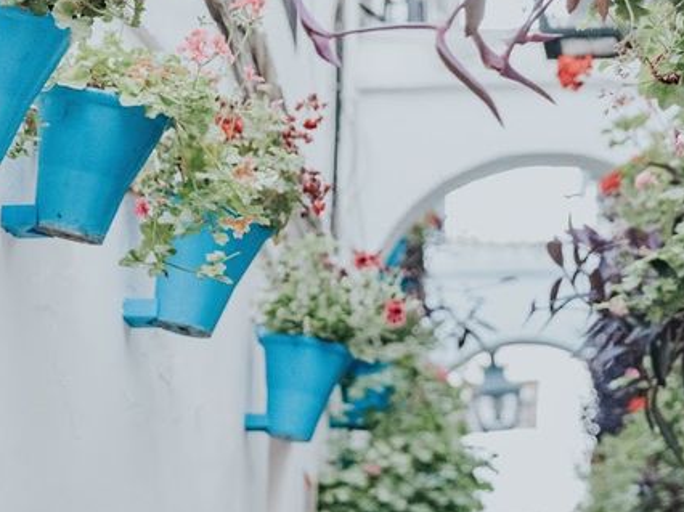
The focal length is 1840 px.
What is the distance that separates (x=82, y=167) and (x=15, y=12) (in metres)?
0.49

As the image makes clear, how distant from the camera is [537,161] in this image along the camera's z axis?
9.20 metres

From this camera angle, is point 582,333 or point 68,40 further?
point 582,333

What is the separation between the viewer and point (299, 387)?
5633 millimetres

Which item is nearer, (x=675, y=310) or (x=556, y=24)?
(x=675, y=310)

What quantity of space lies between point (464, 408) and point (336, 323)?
3.20m

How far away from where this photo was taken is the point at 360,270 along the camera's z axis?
627cm

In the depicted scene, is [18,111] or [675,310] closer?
[18,111]

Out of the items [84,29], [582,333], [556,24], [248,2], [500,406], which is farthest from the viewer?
[500,406]

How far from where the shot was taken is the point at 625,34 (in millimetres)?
2880

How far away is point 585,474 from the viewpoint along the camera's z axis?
30.4 feet

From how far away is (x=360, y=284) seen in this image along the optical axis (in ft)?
19.2

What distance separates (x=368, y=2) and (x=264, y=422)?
5.06 m

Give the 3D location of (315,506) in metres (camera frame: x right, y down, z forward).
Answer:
(-0.12, 1.10, 8.10)

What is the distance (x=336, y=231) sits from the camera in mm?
8436

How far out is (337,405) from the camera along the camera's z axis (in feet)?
27.9

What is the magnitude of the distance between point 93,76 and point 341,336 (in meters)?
2.61

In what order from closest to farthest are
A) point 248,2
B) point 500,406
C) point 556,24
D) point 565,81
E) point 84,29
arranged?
point 84,29 < point 248,2 < point 565,81 < point 556,24 < point 500,406

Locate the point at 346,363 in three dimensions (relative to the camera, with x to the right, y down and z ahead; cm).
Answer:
(1, 34, 578)

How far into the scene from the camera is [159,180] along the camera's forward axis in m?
3.45

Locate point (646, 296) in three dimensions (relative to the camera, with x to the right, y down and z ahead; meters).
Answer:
(0.84, 0.11, 5.04)

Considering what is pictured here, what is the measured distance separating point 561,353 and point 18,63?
15.5 meters

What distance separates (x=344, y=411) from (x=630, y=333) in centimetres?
293
